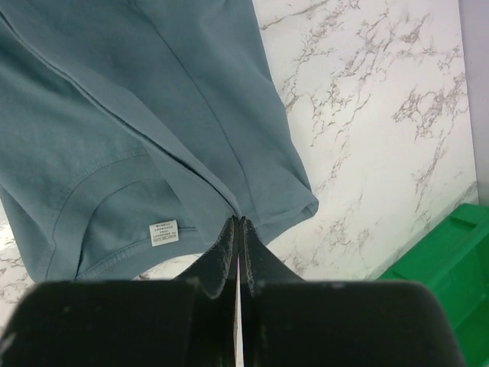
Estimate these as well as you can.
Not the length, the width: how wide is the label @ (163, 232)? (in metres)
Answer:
About 0.024 metres.
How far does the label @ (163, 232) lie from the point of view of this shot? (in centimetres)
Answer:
About 28.2 centimetres.
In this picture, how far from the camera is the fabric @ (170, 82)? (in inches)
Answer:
About 10.1 inches.
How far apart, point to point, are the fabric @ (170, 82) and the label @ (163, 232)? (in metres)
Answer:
About 0.137 metres.
